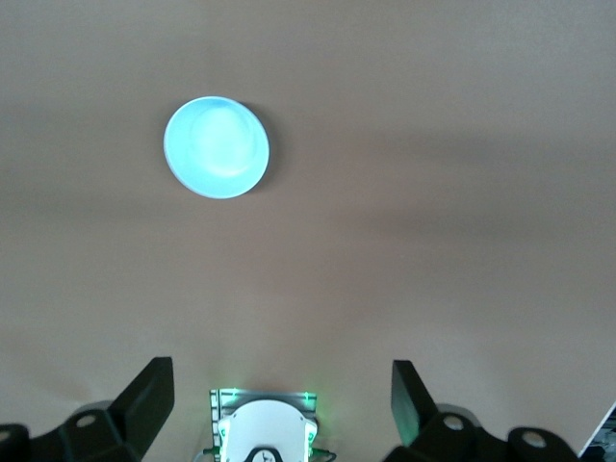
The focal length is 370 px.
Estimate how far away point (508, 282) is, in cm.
58.4
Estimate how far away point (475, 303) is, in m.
0.600
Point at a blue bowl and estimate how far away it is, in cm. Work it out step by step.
Location: (217, 145)
Edges: (164, 147), (269, 147)
Span in the image = 269 − 164 = 105 px
Real span ≈ 12.3 cm
Distance from the camera = focal length × real span / span in the image = 370 × 12.3 / 105 = 43.3 cm
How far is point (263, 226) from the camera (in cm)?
53.2
